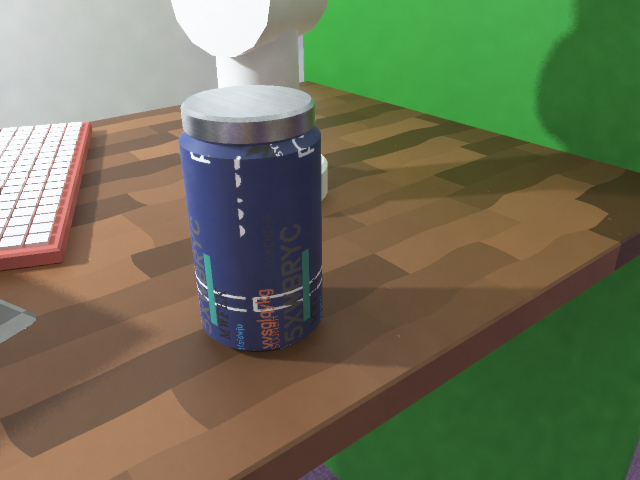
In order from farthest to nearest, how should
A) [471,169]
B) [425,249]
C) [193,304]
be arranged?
1. [471,169]
2. [425,249]
3. [193,304]

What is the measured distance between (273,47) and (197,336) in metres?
0.248

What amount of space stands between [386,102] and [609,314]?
0.427 metres

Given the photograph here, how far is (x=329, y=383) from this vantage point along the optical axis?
1.086ft

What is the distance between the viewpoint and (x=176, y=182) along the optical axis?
602 millimetres

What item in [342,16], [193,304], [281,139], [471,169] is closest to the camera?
[281,139]

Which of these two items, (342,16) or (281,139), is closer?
(281,139)

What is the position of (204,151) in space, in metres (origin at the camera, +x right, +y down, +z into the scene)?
(-0.059, -0.045, 0.298)

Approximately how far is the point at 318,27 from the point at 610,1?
0.479 m

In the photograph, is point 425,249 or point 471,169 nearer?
point 425,249

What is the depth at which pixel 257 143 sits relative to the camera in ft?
0.958

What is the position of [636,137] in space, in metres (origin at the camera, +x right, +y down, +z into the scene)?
(0.331, -0.107, 0.606)

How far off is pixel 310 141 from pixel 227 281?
9.2 cm

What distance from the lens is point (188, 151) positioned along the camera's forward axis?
30.4 centimetres

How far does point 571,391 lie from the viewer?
0.769 meters

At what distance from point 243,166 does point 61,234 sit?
0.247 meters

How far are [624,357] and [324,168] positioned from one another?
0.442m

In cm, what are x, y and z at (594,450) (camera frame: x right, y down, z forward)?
(36.4, 27.9, 76.9)

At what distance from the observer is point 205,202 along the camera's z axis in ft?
1.018

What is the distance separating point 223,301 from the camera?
337 mm

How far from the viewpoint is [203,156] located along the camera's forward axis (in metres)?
0.297

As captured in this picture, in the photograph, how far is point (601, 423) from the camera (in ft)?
2.452
